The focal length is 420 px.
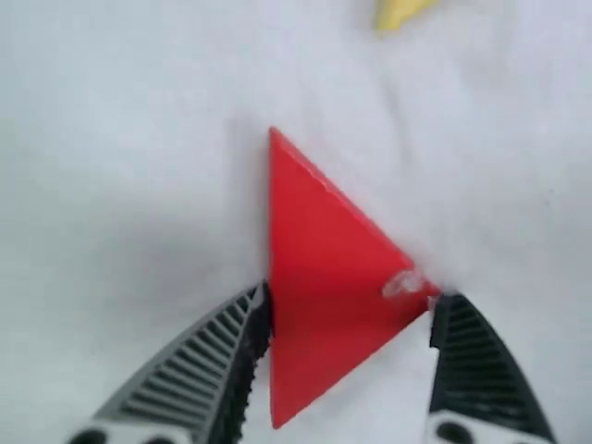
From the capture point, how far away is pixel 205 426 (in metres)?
0.077

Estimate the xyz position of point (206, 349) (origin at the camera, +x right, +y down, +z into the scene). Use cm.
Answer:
(-2.0, 2.8, 9.3)

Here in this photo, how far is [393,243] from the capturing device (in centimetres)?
11.4

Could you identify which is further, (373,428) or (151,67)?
(373,428)

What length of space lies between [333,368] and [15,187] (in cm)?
10.0

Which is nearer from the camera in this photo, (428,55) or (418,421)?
(428,55)

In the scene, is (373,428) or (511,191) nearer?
(511,191)

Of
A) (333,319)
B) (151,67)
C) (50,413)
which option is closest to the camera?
(151,67)

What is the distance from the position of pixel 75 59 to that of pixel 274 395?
10.8 centimetres

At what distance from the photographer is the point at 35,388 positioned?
5.58 inches

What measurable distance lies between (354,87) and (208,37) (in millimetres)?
34

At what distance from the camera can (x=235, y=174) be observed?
0.345 ft

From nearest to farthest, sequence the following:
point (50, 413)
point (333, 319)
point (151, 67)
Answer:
point (151, 67) → point (333, 319) → point (50, 413)

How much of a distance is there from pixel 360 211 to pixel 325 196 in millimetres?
13

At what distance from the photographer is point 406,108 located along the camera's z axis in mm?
98

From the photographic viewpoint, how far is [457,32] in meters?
0.090

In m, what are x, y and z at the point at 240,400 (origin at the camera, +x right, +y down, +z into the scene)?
(-0.012, 0.040, 0.094)

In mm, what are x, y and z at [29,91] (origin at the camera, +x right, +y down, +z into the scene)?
(-60, -29, 94)

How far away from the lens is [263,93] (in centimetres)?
9.5

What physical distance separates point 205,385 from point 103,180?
0.056 meters

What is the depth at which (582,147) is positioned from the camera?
0.103 metres

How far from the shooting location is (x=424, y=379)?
14.1 centimetres
